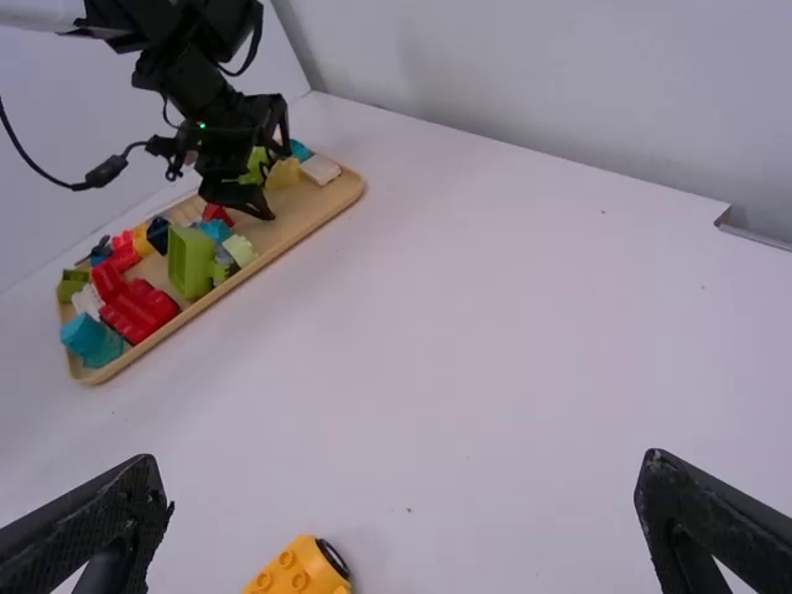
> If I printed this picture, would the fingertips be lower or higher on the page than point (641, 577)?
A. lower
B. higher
B. higher
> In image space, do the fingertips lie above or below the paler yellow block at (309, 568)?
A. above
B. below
A. above
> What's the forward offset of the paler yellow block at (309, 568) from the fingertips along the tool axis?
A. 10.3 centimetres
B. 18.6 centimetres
A. 10.3 centimetres
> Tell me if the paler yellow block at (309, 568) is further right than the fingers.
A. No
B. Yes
A. No
